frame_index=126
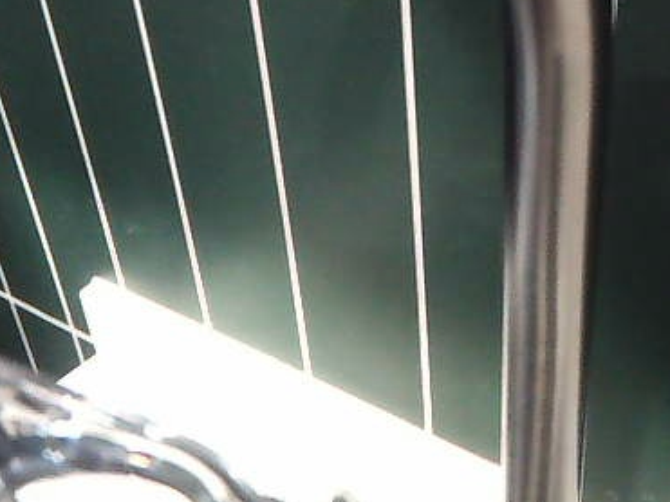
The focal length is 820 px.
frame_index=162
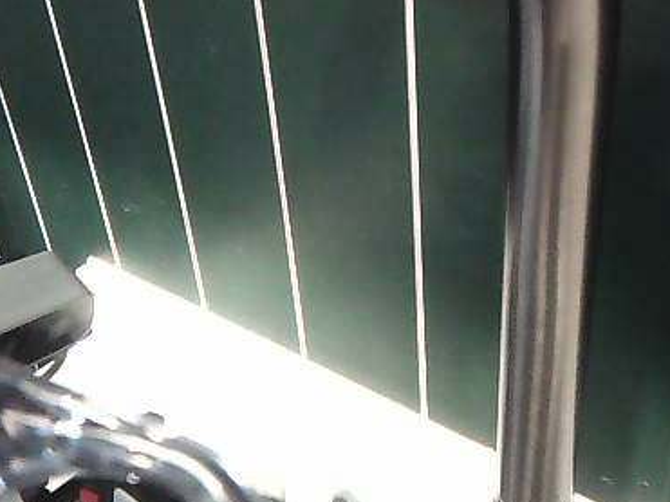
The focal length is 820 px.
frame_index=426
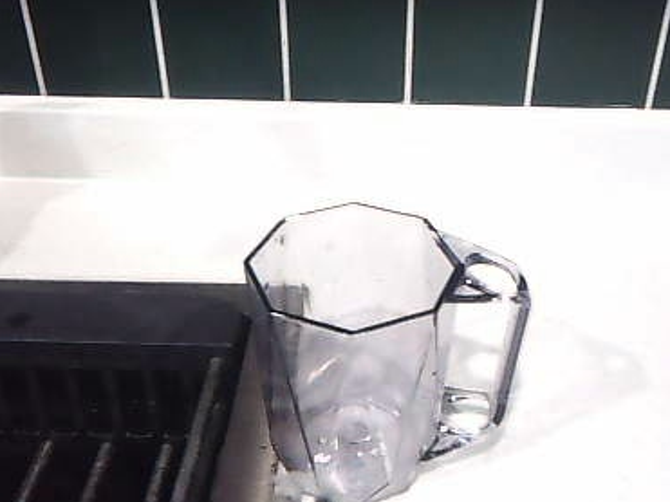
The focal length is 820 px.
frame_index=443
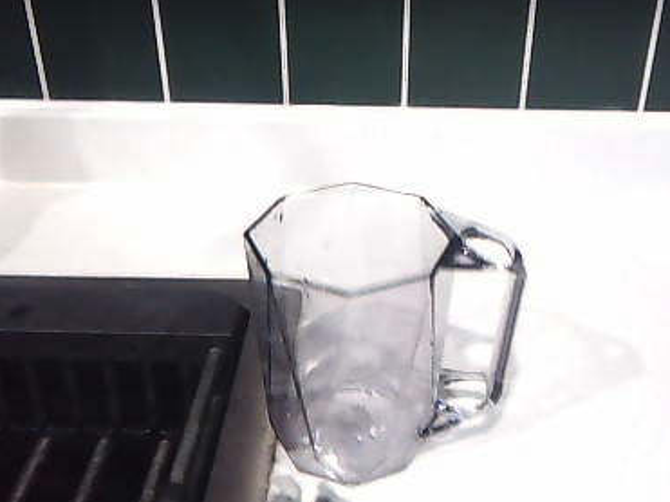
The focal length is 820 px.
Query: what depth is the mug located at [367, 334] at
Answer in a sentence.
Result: The camera sees the mug located at [367, 334] at a depth of 11.6 inches.
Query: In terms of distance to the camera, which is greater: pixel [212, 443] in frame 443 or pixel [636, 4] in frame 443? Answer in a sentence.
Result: Of pixel [212, 443] in frame 443 and pixel [636, 4] in frame 443, the more distant from the viewpoint is pixel [636, 4] in frame 443.
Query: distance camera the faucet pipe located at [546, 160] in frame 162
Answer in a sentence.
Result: Seen from the camera, the faucet pipe located at [546, 160] in frame 162 lies at a depth of 7.2 inches.
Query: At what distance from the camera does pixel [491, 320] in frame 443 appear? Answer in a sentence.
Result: Seen from the camera, pixel [491, 320] in frame 443 lies at a depth of 17.0 inches.
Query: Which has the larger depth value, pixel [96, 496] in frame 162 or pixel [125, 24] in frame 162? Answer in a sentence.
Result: Looking at pixel [96, 496] in frame 162 and pixel [125, 24] in frame 162, the one further back is pixel [125, 24] in frame 162.
